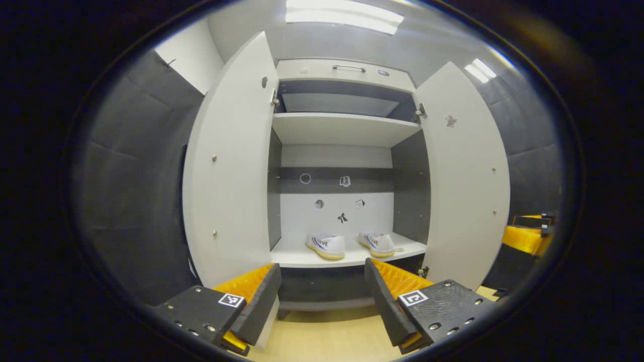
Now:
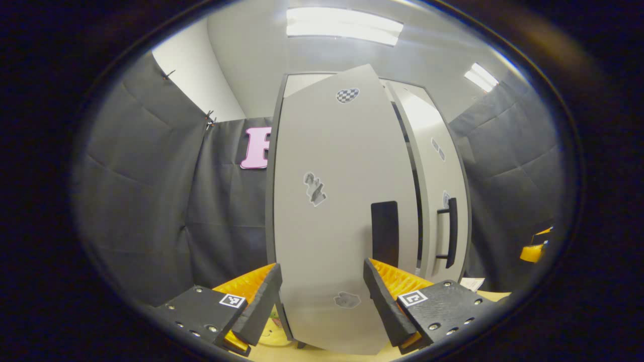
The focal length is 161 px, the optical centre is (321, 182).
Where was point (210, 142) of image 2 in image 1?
hidden
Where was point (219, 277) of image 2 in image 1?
hidden
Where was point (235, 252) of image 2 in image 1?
hidden
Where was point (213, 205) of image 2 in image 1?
hidden
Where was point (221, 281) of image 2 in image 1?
hidden
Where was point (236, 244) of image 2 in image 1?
hidden
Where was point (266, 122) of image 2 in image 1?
hidden
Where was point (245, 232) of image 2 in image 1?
hidden
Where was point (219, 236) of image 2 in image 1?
hidden
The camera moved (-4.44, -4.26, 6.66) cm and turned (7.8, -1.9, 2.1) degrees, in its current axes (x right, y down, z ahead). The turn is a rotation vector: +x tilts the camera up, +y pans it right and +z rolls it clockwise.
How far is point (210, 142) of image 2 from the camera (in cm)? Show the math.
Same point in image 1: hidden, so can't triangulate
Depth ≈ 94.3 cm
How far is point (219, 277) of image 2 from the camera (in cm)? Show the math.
Same point in image 1: hidden, so can't triangulate
Depth ≈ 65.9 cm
